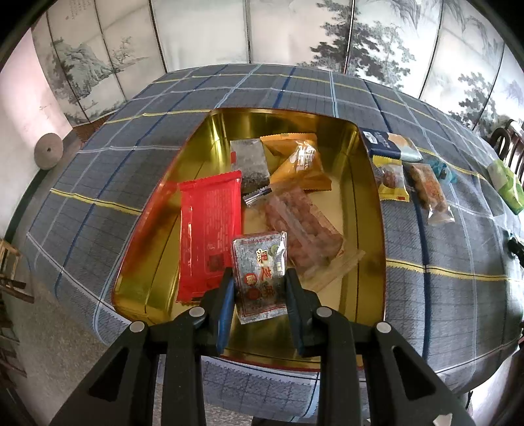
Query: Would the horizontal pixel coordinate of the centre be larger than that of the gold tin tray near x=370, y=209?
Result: no
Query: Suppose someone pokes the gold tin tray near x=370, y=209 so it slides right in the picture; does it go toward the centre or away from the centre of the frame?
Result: away from the centre
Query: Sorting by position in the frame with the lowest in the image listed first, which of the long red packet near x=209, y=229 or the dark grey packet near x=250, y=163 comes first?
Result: the long red packet
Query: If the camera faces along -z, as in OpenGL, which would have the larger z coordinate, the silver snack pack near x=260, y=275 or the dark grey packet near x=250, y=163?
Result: the silver snack pack
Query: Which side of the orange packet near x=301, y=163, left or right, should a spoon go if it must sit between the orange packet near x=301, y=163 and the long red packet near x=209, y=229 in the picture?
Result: left
